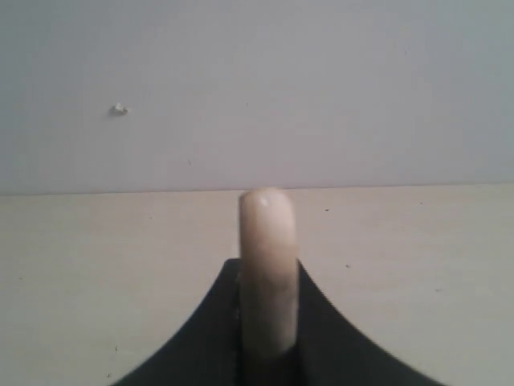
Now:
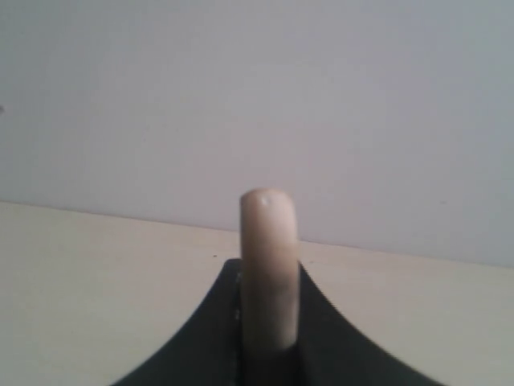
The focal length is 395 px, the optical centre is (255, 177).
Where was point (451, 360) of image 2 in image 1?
out of view
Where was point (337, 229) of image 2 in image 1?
[442, 168]
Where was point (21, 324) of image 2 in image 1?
[187, 278]
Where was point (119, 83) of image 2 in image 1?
[217, 68]
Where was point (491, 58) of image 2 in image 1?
out of view
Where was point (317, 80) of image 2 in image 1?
[402, 24]
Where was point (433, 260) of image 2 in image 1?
out of view
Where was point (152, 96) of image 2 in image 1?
[248, 73]
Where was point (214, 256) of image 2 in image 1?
[327, 208]
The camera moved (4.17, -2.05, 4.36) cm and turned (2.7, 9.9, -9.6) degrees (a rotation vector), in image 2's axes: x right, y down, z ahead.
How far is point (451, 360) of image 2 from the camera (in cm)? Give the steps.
In image 1: out of view, so can't triangulate
Depth by eye ≈ 36.0 cm
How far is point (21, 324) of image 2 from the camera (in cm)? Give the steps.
In image 1: (187, 278)
Lens distortion: small
Without the rotation = (187, 278) rotated by (-2.7, -9.9, 9.6) degrees = (94, 284)
Parallax in x = 94 - 21 = 73 px
Pixels from centre = 94 - 255 = -161 px
Depth = (focal length · move right - pixels from centre · move ahead) / parallax = (395 · 4.17 - (-161) · 4.36) / 73 = (1647.15 - (-701.96)) / 73 = 2349.11 / 73 = 32.2 cm
